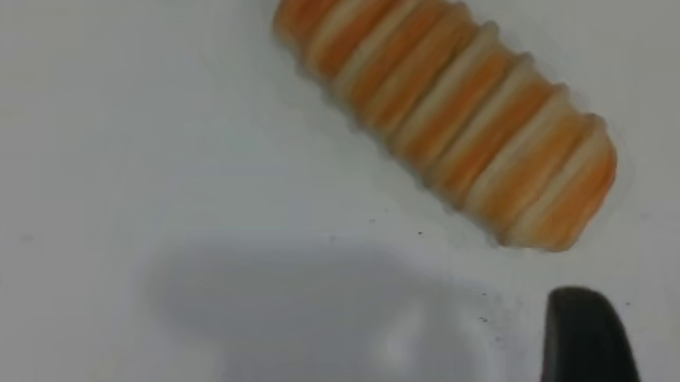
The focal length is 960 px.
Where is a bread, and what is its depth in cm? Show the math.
Pixel: (493, 136)
Edge pixels: (396, 154), (498, 35)
Span in the image = sqrt((498 - 396)^2 + (154 - 35)^2) = 157 px
Real span ≈ 5.5 cm
Distance from the camera = focal length * real span / span in the image = 960 * 5.5 / 157 = 33.6 cm
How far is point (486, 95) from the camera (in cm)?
33.0
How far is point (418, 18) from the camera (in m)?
0.329
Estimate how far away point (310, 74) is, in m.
0.370
